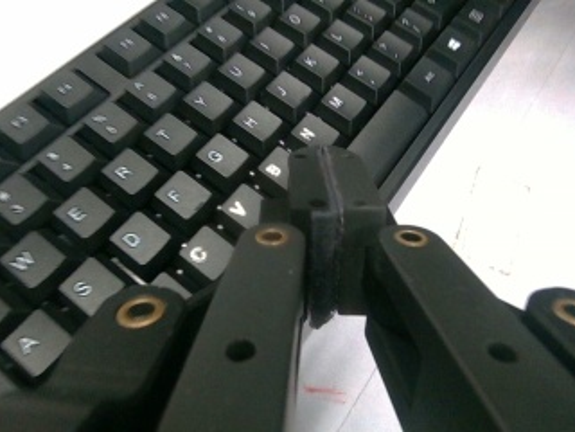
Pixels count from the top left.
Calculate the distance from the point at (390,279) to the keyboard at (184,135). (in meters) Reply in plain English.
A string stretched from the point at (390,279) to the keyboard at (184,135) would measure 0.091 m.
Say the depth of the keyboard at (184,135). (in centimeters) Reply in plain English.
Along the camera's viewing axis, the keyboard at (184,135) is 13.4 cm out.
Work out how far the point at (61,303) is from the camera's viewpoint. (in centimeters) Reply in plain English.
The distance between the lens and the point at (61,303) is 11.4 cm.
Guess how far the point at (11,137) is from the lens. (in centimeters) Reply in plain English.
The camera sees the point at (11,137) at a depth of 12.8 cm.
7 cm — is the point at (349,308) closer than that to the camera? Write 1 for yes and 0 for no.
0
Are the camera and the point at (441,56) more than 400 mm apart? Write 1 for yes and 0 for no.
0
